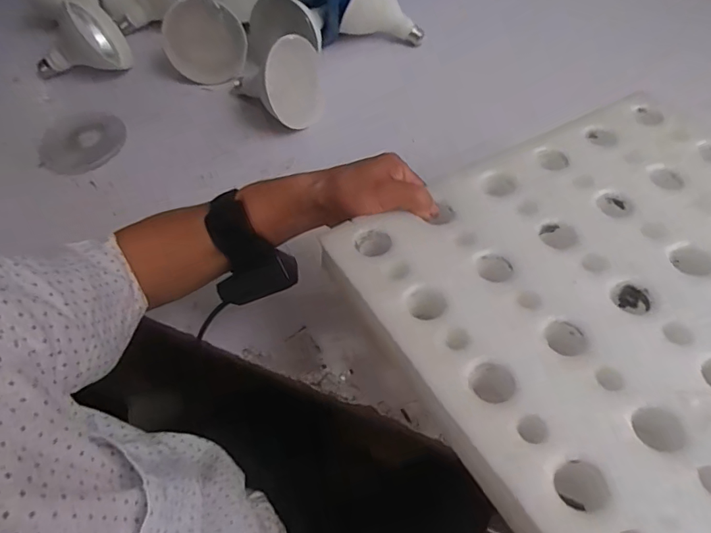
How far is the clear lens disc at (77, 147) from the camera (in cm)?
68.0
